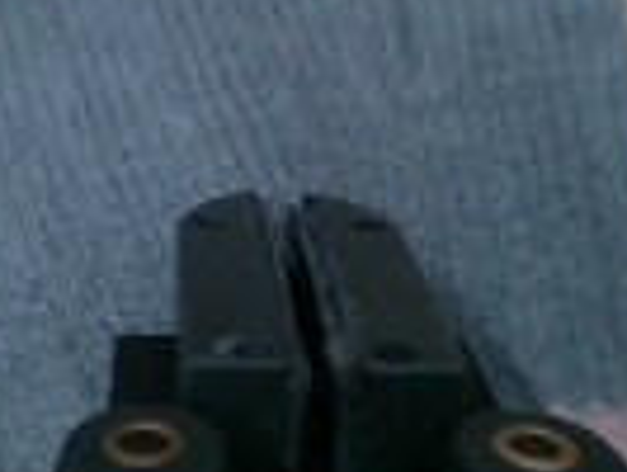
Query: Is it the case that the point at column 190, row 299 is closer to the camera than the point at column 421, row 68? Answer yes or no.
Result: Yes.
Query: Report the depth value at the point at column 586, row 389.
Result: 104 mm.
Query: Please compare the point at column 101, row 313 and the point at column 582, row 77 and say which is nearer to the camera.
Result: The point at column 101, row 313.
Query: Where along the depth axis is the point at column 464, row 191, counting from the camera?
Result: 113 mm.
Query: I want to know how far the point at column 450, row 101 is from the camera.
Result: 118 mm.
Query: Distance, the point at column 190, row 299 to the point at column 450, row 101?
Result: 47 mm.
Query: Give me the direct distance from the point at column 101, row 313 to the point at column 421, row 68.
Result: 47 mm.
